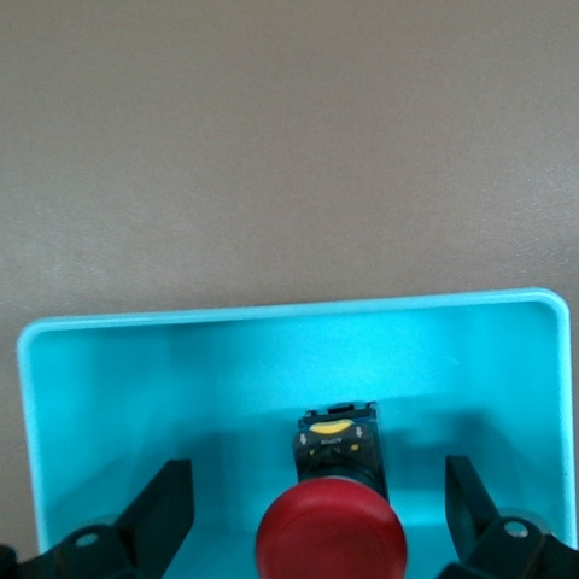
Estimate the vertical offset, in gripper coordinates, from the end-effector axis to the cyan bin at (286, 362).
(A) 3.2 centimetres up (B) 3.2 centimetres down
(A) 3.2 centimetres up
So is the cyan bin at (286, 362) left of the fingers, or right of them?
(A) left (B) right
(A) left
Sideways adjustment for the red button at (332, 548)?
0.6 centimetres right
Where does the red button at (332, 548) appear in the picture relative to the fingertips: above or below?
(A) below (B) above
(A) below
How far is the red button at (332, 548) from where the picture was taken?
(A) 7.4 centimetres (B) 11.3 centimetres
(B) 11.3 centimetres
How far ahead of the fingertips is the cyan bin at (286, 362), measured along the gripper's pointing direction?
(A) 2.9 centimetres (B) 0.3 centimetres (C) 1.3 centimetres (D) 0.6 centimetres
(A) 2.9 centimetres
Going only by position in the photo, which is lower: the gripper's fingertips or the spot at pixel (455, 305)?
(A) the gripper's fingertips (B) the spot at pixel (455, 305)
(A) the gripper's fingertips
